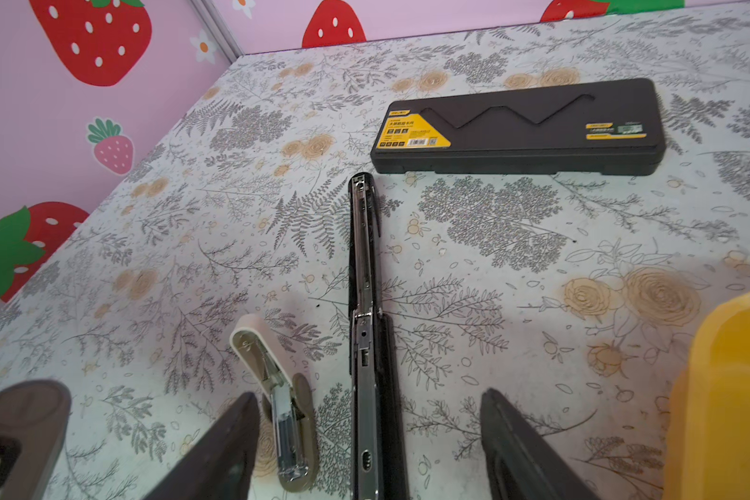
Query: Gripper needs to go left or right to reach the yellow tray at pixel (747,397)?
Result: right
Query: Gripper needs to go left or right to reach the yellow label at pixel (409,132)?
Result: right
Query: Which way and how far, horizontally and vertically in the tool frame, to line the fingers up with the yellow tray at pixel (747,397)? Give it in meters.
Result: right: 0.197 m, then down: 0.060 m
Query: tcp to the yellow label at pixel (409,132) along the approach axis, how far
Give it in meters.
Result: 0.282 m
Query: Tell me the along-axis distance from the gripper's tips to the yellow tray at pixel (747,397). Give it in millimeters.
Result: 47 mm
